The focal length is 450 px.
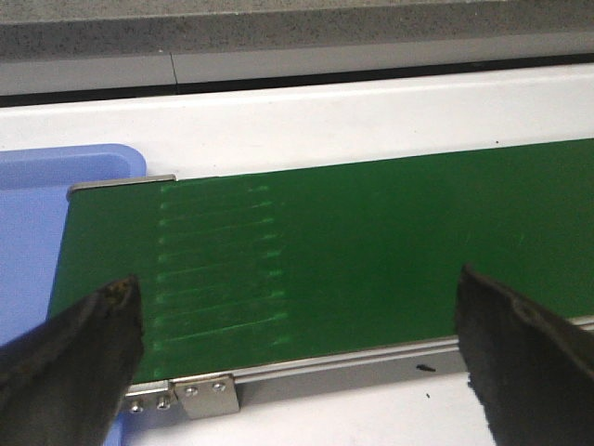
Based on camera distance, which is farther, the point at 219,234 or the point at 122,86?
the point at 122,86

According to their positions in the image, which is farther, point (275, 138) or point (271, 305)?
point (275, 138)

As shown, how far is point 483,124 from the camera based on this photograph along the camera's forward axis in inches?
19.48

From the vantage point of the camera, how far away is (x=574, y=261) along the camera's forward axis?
313 millimetres

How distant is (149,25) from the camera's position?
0.445 m

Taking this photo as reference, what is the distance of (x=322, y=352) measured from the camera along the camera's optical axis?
0.877 feet

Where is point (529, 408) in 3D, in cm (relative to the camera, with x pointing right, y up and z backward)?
(3.9, -3.5, -7.7)

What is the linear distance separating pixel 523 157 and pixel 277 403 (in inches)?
10.59

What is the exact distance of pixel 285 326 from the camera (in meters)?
0.278

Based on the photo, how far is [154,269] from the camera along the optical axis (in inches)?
11.88

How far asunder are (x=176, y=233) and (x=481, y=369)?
0.258 metres

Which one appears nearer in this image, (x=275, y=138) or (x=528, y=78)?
(x=275, y=138)

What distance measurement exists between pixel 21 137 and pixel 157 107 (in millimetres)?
136

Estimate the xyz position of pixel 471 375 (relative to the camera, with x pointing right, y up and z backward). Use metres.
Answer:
(0.036, -0.036, -0.096)

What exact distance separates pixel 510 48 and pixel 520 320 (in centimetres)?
55.3

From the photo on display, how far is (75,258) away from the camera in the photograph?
305 millimetres

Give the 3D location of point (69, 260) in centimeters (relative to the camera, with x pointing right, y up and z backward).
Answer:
(-15.2, -3.9, -30.5)

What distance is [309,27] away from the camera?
0.470 metres

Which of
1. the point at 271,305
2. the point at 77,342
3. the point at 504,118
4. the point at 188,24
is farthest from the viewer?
the point at 504,118

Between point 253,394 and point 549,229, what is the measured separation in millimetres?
238

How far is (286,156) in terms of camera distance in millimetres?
460

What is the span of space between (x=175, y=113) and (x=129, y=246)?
0.728ft

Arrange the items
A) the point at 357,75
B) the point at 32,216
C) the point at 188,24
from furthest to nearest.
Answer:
the point at 357,75
the point at 188,24
the point at 32,216
